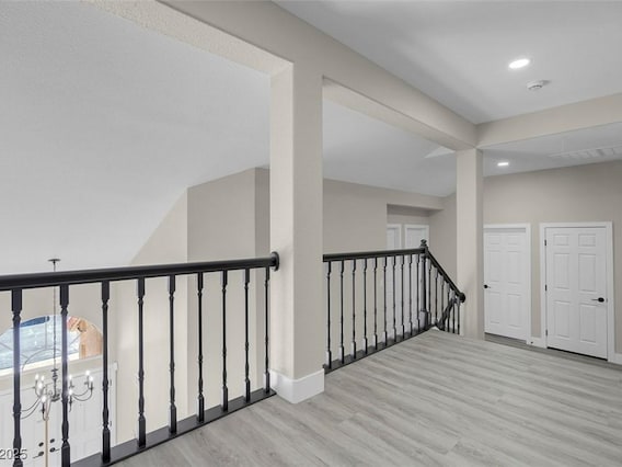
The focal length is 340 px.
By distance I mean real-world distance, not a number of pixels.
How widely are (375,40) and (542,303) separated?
5.41 metres

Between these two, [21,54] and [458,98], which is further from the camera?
[458,98]

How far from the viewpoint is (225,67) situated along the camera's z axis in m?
2.48

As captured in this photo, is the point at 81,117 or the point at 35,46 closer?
the point at 35,46

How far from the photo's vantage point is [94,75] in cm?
232

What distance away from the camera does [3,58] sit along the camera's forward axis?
6.74 ft

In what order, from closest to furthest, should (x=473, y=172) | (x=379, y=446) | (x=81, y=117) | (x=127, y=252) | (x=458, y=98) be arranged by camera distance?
(x=379, y=446) < (x=81, y=117) < (x=458, y=98) < (x=473, y=172) < (x=127, y=252)

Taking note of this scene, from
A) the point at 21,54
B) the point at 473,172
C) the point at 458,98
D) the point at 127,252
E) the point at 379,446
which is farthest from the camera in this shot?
the point at 127,252

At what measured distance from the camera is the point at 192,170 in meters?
3.90

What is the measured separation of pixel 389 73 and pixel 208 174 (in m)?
2.37

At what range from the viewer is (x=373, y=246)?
5.97 m

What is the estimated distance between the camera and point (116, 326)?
6.47 meters

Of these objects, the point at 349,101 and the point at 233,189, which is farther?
the point at 233,189

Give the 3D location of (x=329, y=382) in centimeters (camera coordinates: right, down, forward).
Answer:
(13, 107, 244)

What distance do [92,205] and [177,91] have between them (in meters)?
2.04

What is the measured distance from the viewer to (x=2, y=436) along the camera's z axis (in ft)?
16.2

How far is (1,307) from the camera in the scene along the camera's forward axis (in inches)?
204

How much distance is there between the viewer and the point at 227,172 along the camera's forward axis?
4.20 m

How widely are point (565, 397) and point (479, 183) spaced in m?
2.60

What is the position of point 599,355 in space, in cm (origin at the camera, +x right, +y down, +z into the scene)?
(439, 186, 510)

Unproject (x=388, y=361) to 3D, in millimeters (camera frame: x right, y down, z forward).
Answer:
(652, 1076, 2853)

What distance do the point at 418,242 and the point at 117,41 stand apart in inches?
261

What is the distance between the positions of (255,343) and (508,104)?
153 inches
